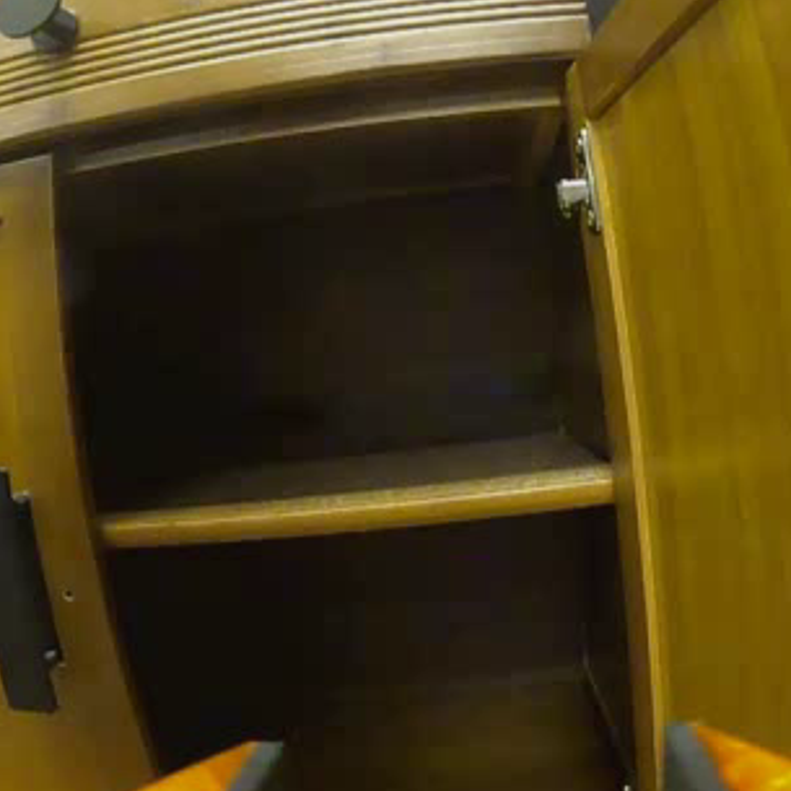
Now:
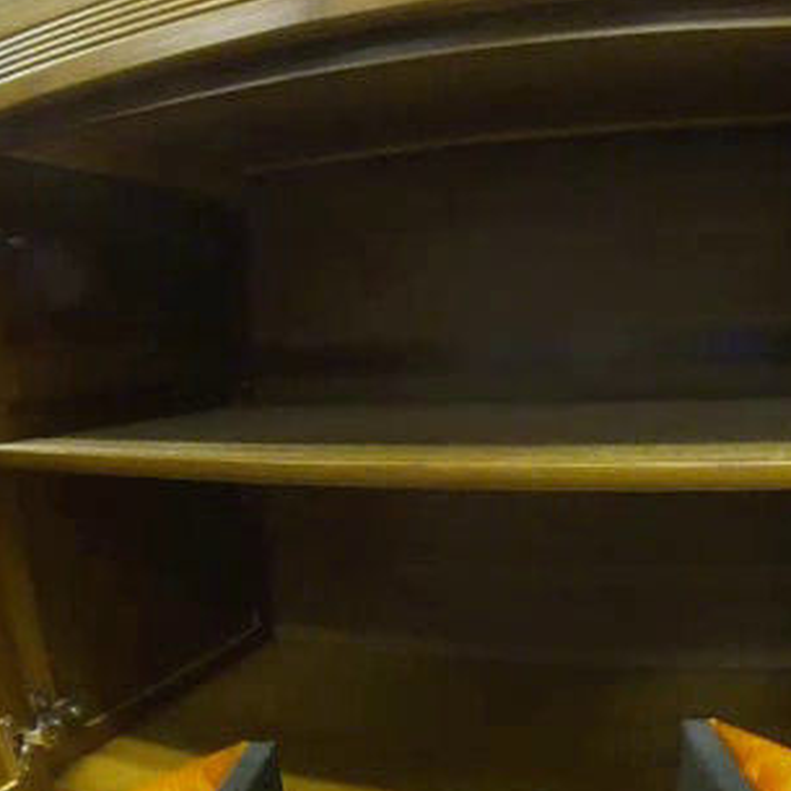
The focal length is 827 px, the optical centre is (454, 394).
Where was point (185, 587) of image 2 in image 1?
out of view
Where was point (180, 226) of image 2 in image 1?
out of view
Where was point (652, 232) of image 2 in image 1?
[378, 290]
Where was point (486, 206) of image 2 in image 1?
[224, 275]
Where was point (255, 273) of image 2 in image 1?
hidden
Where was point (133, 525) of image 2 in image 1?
out of view
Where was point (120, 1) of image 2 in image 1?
out of view
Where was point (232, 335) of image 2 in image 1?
out of view
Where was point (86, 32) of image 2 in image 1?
out of view
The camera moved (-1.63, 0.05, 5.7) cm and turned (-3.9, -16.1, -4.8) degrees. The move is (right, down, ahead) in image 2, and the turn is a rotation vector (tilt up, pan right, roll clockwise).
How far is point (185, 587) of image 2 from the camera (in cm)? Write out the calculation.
Same point in image 1: out of view, so can't triangulate
Depth by eye: about 68.7 cm
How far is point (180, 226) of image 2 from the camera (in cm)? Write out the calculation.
Same point in image 1: out of view, so can't triangulate
Depth by eye: about 67.7 cm
